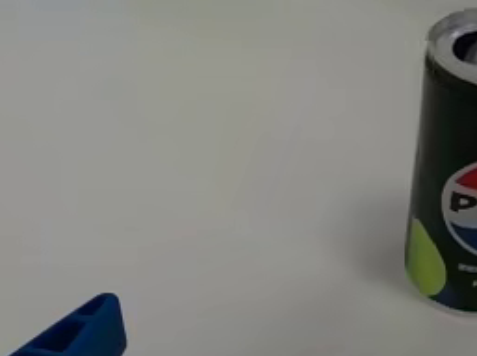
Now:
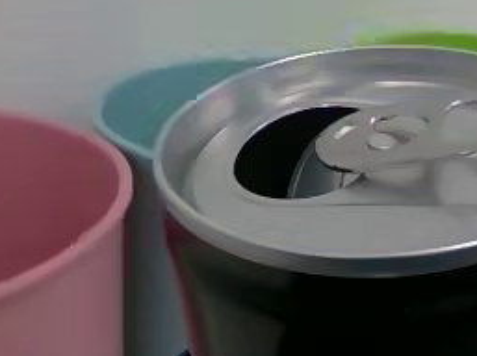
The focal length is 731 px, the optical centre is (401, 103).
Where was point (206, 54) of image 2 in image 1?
out of view
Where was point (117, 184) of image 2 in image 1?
out of view
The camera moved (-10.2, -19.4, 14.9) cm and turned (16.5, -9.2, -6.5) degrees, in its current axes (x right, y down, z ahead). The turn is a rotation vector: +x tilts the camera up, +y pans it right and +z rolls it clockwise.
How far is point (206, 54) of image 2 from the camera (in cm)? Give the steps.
In image 1: out of view, so can't triangulate
Estimated depth ≈ 43.1 cm
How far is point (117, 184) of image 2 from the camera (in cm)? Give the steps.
In image 1: out of view, so can't triangulate
Estimated depth ≈ 27.0 cm
